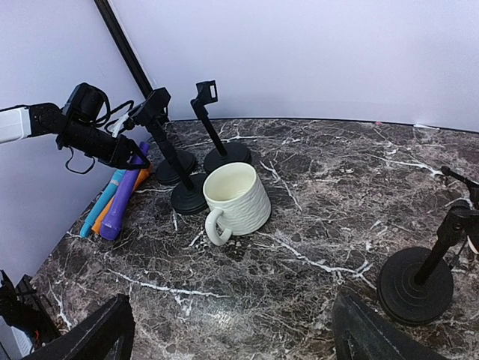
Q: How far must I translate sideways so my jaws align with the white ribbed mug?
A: That's 9 mm to the left.
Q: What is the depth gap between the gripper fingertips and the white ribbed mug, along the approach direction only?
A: It's 340 mm.
